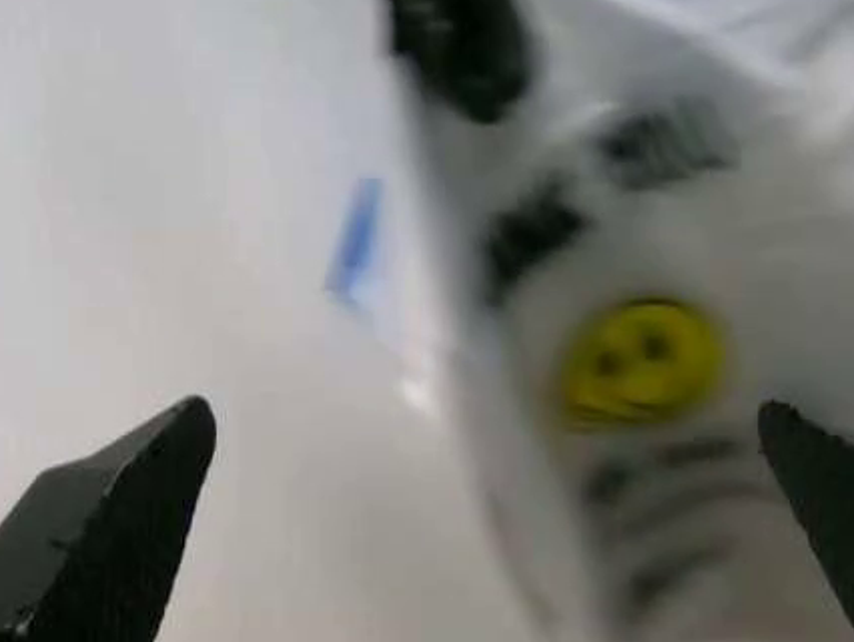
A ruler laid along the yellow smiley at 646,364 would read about 91mm.
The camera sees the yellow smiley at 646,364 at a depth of 379mm.
